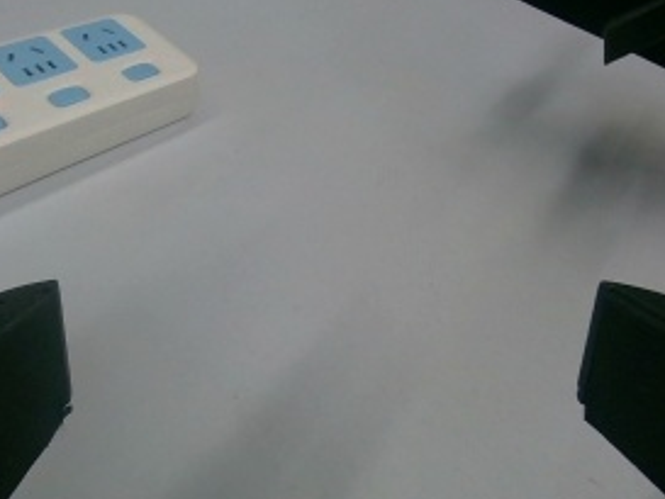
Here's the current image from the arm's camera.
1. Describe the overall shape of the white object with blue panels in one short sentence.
It is a long rectangular block with rounded corners.
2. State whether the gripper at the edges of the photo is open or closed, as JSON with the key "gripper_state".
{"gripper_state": "open"}
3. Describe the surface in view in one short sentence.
It is a plain, smooth, light grey surface with some soft shadows.
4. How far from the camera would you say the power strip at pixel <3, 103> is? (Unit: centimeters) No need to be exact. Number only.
23
